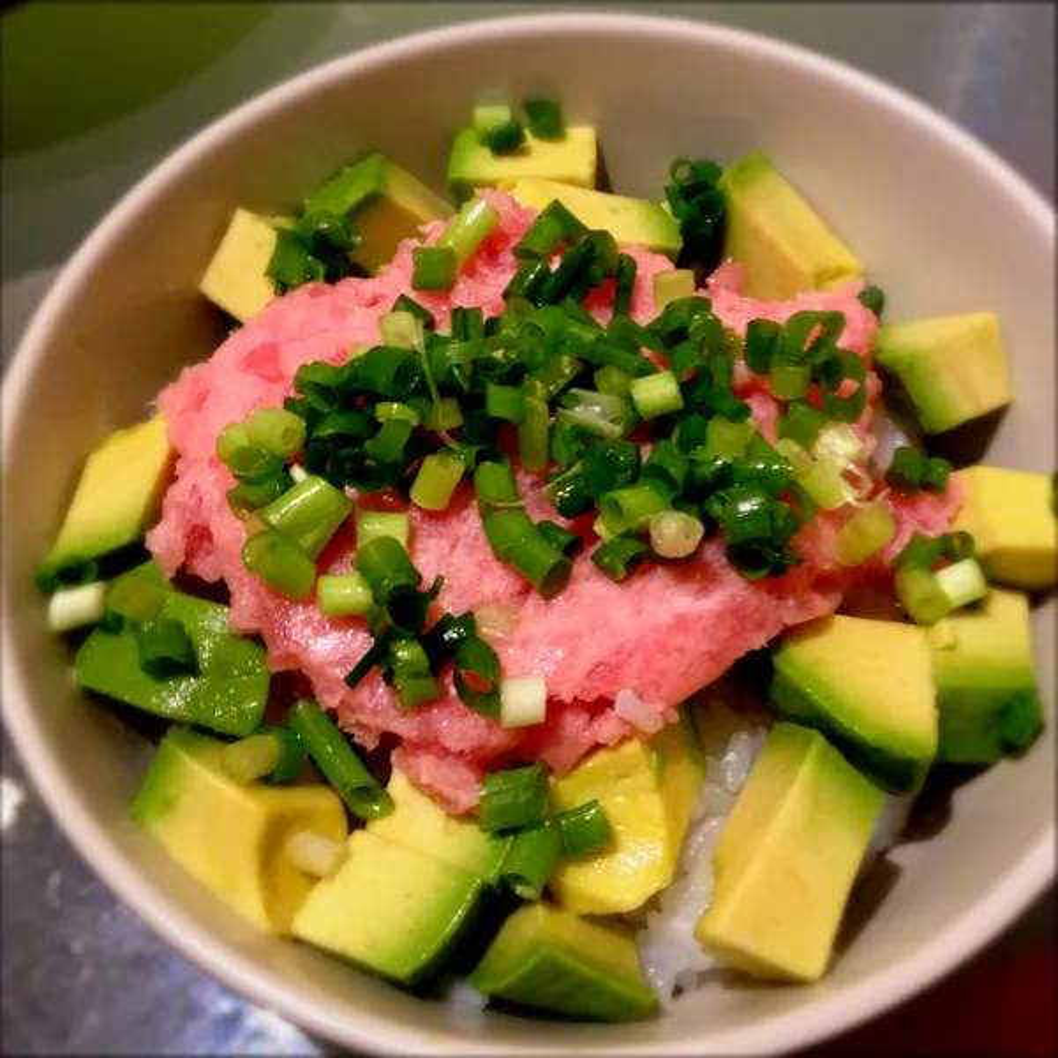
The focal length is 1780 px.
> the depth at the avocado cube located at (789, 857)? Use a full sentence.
The distance from the camera to the avocado cube located at (789, 857) is 23 cm.
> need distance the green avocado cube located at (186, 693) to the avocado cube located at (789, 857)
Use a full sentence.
Going straight from the green avocado cube located at (186, 693) to the avocado cube located at (789, 857) covers 9 cm.
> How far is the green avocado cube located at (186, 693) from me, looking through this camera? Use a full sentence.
From where the picture was taken, the green avocado cube located at (186, 693) is about 25 cm away.
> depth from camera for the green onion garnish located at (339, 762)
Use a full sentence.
The camera is separated from the green onion garnish located at (339, 762) by 24 cm.
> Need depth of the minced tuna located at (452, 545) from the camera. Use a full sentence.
The minced tuna located at (452, 545) lies at roughly 25 cm from the camera.
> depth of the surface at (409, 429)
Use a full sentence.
The estimated depth of the surface at (409, 429) from the camera is 25 cm.
